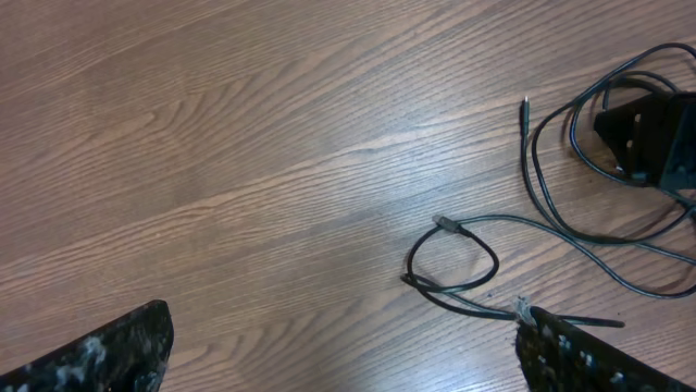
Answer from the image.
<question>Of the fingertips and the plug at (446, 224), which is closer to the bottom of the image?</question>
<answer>The fingertips are nearer the bottom of the image than the plug at (446, 224).</answer>
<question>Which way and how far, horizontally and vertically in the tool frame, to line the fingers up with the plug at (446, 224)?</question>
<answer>You'd move 10.5 cm to the right and 12.4 cm down.</answer>
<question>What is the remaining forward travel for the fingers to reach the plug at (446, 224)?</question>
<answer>26.1 cm from the fingertips.</answer>
